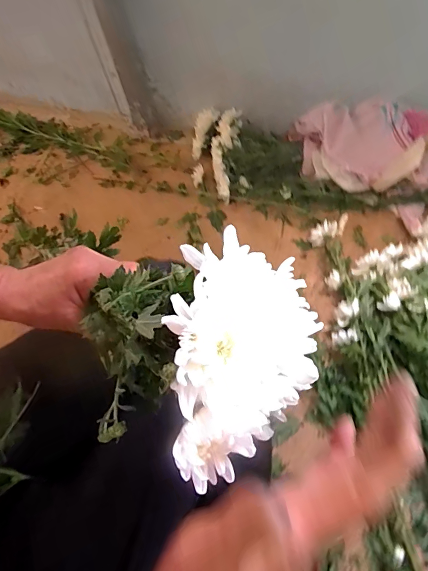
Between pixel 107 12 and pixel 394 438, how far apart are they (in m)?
1.200

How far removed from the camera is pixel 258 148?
916mm

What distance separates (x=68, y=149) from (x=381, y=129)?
32.11 inches

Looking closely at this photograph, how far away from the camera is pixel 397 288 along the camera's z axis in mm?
745

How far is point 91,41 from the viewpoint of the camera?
1.078m

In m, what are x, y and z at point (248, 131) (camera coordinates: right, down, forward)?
(0.089, -0.388, 0.960)

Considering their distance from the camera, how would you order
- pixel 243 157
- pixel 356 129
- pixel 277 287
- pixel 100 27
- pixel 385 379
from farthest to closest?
pixel 100 27 > pixel 243 157 > pixel 356 129 > pixel 385 379 > pixel 277 287

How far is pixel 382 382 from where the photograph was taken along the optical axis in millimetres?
717

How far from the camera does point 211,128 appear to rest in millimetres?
967

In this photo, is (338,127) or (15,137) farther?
(15,137)

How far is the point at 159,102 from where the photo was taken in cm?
102.3

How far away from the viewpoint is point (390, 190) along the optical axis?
88.0 cm

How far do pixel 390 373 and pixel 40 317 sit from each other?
24.60 inches

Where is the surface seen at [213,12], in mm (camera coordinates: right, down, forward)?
(-1, -717, 1002)

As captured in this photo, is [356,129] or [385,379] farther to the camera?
[356,129]

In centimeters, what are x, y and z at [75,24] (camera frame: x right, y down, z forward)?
(-37.0, -70.0, 103.2)

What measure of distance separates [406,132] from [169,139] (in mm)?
610

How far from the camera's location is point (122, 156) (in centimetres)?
105.6

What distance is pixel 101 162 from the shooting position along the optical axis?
105.3cm

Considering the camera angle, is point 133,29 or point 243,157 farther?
point 133,29

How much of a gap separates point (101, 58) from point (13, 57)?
0.848 ft

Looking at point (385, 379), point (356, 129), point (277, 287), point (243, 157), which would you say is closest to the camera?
point (277, 287)

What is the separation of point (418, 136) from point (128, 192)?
2.280ft
